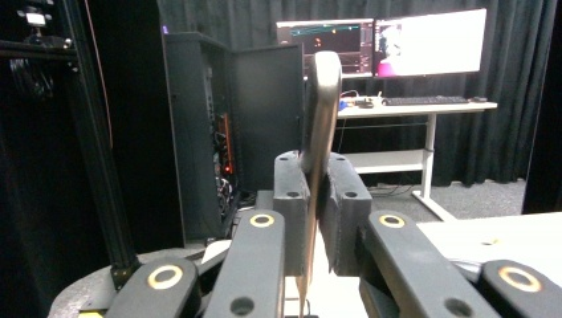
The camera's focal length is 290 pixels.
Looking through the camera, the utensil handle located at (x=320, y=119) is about 0.08m away.
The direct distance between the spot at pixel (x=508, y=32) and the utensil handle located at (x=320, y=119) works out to 2.52m.
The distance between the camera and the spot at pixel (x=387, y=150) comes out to 2.08m.
